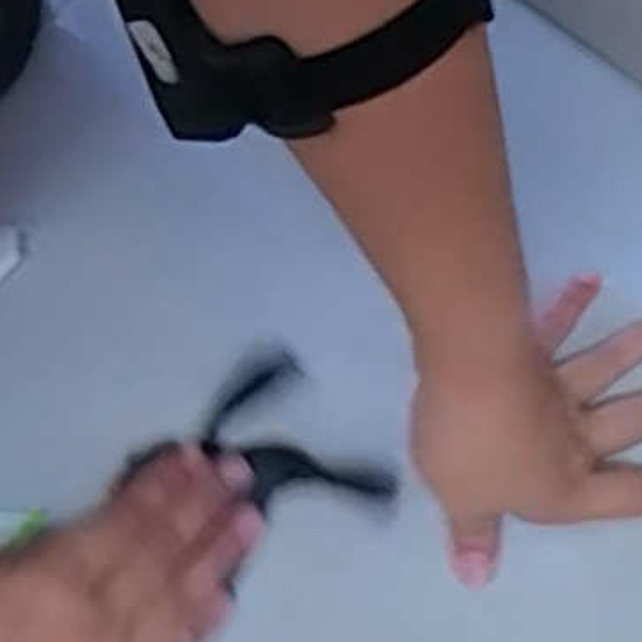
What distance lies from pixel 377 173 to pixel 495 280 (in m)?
0.058

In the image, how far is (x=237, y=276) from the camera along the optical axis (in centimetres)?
55.9

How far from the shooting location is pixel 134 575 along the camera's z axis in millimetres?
464

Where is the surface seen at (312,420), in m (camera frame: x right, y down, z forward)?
(-0.003, 0.043, 0.530)

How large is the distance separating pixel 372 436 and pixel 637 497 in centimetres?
12.0

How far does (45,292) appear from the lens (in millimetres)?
563

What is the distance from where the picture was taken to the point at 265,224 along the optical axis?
551 mm

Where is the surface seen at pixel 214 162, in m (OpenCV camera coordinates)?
(-0.047, -0.070, 0.547)

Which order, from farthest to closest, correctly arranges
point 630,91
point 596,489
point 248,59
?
point 630,91
point 596,489
point 248,59

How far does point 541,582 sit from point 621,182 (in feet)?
0.655

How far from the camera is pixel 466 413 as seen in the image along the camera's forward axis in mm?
420

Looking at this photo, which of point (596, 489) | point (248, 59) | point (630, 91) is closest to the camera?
point (248, 59)

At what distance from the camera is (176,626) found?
47.2 cm

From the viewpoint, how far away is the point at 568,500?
461 mm

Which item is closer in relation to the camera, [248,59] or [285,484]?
[248,59]

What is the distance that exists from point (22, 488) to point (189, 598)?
0.340ft

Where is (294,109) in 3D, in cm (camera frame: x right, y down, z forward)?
(-0.8, -6.2, 35.8)

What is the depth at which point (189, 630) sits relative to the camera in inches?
18.89

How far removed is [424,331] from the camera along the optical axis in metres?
0.413

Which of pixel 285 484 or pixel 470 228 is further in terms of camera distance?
pixel 285 484

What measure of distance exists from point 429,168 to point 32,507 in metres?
0.262

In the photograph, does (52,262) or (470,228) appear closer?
(470,228)

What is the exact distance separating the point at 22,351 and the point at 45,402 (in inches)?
1.04
